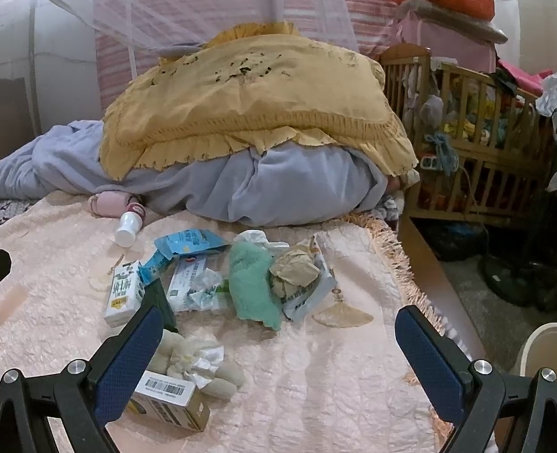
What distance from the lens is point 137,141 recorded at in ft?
1.679

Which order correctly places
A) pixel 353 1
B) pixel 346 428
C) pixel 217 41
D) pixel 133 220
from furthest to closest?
pixel 353 1 → pixel 217 41 → pixel 133 220 → pixel 346 428

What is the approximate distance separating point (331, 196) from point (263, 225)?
12.0 centimetres

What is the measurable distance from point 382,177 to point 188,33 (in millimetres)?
570

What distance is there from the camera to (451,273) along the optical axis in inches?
40.18

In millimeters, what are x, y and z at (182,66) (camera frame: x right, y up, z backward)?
(-225, 375, -540)

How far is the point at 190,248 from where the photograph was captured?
0.405 m

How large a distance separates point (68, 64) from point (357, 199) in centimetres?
203.4

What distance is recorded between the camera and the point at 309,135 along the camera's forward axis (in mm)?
437

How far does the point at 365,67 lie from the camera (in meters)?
0.514

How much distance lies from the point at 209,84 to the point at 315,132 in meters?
0.238

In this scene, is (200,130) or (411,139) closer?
(200,130)

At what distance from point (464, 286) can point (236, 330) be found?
3.466 ft

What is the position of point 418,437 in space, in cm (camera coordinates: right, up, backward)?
(12.6, -18.9, -16.9)

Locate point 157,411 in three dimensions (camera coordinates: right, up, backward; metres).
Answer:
(-0.107, -0.163, -0.185)

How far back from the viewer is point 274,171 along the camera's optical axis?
16.01 inches

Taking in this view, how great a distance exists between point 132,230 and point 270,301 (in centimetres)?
31.6

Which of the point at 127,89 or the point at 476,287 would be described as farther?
the point at 476,287

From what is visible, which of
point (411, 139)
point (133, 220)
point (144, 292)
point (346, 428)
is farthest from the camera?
point (411, 139)

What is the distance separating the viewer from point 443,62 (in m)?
0.703

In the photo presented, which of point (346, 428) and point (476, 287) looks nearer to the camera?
point (346, 428)

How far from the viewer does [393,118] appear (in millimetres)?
458

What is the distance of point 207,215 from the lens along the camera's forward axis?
515mm
